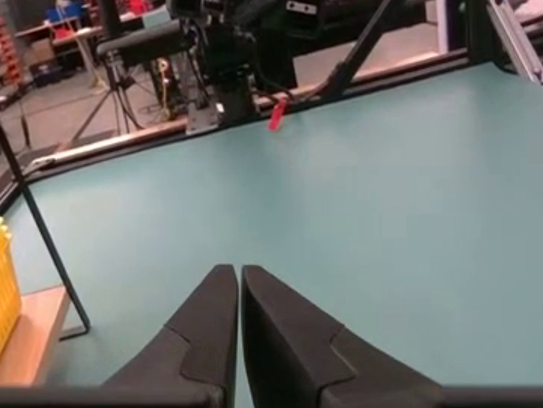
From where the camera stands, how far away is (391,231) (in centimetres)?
37.3

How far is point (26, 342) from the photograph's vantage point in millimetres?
315

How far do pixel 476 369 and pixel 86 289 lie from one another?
0.921 ft

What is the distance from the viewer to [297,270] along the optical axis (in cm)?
35.4

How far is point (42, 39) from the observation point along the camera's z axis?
3.593 metres

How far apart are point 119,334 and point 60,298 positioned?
0.061 metres

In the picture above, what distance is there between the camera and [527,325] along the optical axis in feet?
0.924

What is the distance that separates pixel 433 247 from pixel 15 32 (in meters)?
4.042

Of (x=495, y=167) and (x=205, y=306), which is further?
(x=495, y=167)

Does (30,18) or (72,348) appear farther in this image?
(30,18)

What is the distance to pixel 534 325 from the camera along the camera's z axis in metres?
0.281

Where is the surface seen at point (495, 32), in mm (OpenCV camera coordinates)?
(296, -230, 703)

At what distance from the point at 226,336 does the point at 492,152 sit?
1.383 ft

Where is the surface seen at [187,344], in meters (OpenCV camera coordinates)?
(-0.012, 0.020, 0.068)

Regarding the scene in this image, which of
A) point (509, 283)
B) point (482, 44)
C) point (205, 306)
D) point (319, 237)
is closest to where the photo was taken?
point (205, 306)

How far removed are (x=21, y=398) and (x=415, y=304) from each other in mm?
296

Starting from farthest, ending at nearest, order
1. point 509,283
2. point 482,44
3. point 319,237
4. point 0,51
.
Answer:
point 0,51 → point 482,44 → point 319,237 → point 509,283

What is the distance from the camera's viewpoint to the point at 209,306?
8.2 centimetres

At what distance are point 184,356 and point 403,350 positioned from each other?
9.43 inches

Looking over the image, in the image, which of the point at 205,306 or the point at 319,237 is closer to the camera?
the point at 205,306

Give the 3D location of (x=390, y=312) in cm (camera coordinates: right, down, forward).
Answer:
(6.9, 6.5, 30.5)

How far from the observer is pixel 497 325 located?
0.933 feet

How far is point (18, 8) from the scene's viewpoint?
11.475ft
